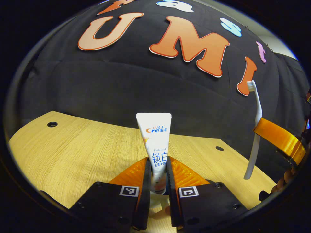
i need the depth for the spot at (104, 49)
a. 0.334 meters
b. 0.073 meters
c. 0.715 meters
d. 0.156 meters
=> a. 0.334 meters
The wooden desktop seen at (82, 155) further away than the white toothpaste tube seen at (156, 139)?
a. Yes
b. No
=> a. Yes
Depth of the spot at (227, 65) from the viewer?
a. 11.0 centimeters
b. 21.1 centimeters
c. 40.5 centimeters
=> c. 40.5 centimeters
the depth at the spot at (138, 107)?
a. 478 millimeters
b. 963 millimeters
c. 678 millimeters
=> a. 478 millimeters
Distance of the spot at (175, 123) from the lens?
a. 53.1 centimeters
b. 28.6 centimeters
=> a. 53.1 centimeters
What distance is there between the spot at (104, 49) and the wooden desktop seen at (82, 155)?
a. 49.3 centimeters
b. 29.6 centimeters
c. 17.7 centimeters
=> a. 49.3 centimeters
